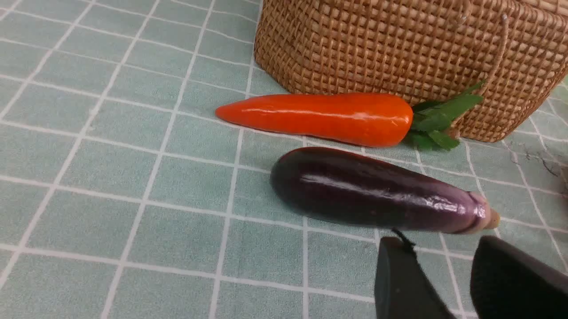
Operator: In the actual world, the eggplant seen at <377, 190> is how far from the carrot seen at <319, 117>?
Robot: I get 7.5 cm.
Operator: Kindly provide the distance between the spot at pixel <404, 81> and the spot at pixel <389, 28>.
Robot: Straight line: 4.7 cm.
Operator: Could you work out the distance between the spot at pixel <365, 152> and the spot at pixel <300, 280>?
Robot: The distance is about 12.5 cm.
Operator: How far into the scene is the eggplant seen at <377, 190>, counting from the camera?
Robot: Its depth is about 22.7 cm.
Operator: Camera distance of the carrot seen at <319, 117>?
Robot: 27.8 cm from the camera.
Operator: From where this photo was taken, how far away is the spot at pixel <404, 81>?
Robot: It's about 31.4 cm away.
Operator: what is distance of the spot at pixel <45, 105> to the camera
Robot: That's 25.1 cm.
Operator: which is deeper the spot at pixel <145, 277> or the spot at pixel <365, 152>
Robot: The more distant is the spot at pixel <365, 152>.
